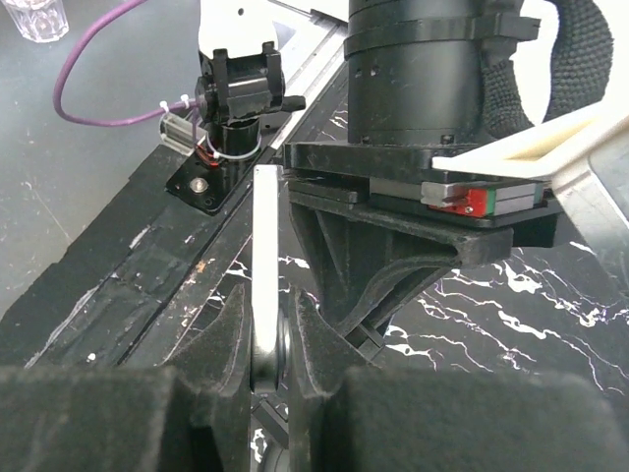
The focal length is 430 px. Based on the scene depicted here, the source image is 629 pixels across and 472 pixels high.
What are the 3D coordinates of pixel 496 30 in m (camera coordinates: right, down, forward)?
(0.057, -0.064, 0.138)

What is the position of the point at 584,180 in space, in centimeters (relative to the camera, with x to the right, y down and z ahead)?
(5.9, -1.2, 9.8)

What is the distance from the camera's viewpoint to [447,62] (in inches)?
5.46

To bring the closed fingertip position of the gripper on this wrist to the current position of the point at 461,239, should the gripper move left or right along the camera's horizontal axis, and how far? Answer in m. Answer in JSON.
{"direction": "right", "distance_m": 0.057}

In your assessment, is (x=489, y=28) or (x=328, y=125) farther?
(x=328, y=125)

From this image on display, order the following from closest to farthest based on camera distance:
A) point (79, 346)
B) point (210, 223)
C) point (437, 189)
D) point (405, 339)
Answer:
point (437, 189), point (79, 346), point (405, 339), point (210, 223)

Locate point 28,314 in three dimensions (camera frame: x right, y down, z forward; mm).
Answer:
(-272, 74, 377)

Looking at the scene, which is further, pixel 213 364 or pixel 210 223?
pixel 210 223

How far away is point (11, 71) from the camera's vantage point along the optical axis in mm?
534

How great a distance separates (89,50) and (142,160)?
0.223 m

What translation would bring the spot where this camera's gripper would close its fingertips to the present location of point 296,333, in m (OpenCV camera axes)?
(0.010, 0.002, -0.048)

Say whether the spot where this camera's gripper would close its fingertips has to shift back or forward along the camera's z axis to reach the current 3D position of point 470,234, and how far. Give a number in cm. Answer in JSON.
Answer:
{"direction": "back", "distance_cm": 2.2}

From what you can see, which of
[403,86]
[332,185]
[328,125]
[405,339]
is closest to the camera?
[403,86]

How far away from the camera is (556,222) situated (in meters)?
0.144

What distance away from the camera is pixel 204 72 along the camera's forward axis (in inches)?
16.30

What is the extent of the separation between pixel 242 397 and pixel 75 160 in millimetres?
494

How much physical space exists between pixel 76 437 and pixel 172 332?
0.397 meters

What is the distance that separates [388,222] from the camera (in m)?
0.147

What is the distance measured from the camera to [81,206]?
1.466 feet

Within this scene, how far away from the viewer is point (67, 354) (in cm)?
36.9

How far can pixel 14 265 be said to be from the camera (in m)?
0.398

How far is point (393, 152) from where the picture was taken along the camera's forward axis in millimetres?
133

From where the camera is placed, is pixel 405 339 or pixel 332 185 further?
pixel 405 339

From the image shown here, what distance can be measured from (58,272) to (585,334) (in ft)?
1.825

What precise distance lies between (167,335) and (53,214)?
0.189m

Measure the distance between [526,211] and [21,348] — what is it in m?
0.416

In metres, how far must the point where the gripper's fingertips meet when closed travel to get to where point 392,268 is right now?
0.045
